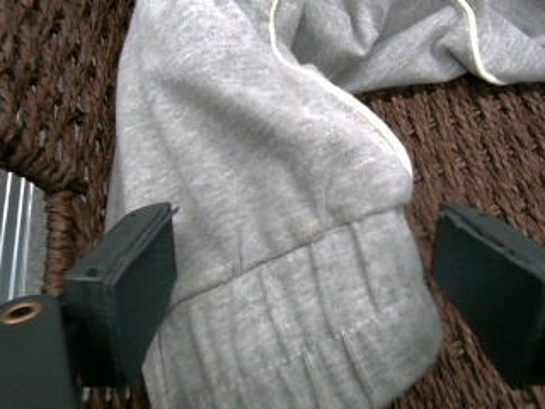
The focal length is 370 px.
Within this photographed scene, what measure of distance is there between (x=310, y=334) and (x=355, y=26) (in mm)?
144

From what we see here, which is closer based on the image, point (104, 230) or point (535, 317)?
point (535, 317)

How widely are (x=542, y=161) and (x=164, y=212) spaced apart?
17.7cm

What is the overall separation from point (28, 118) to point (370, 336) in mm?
108

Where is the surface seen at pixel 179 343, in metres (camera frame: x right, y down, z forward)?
(-0.025, 0.037, 0.098)

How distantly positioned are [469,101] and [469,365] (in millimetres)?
126

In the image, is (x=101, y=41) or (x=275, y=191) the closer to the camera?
(x=275, y=191)

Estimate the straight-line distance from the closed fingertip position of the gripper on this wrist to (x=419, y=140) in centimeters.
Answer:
10.2

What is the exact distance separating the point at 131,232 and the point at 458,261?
0.07 m

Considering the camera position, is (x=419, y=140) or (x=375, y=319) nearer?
(x=375, y=319)

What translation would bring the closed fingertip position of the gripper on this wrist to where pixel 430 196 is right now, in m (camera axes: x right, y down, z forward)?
(0.064, -0.010, 0.058)

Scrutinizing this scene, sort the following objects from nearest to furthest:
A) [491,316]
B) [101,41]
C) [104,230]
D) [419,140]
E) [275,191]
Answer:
[491,316], [275,191], [104,230], [101,41], [419,140]

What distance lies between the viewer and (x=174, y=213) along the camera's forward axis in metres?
0.10

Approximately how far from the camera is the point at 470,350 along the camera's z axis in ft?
0.47

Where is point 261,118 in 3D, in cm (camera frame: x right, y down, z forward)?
(-0.3, -2.3, 9.7)

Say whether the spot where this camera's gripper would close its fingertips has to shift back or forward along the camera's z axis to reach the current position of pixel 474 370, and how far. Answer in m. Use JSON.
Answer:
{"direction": "forward", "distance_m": 0.029}

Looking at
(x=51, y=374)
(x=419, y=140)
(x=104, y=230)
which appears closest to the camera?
(x=51, y=374)

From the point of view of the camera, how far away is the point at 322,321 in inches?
3.57

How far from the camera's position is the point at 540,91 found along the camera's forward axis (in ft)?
0.62

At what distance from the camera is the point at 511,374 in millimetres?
70

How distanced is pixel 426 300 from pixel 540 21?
0.17 m

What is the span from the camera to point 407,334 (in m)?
0.09

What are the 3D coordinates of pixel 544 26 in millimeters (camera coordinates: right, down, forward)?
(132, -87, 180)

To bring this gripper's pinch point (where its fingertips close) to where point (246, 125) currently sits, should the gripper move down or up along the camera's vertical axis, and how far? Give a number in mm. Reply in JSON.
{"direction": "up", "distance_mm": 28}

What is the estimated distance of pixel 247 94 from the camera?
99 millimetres

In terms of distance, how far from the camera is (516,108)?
185mm

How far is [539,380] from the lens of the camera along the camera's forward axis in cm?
6.7
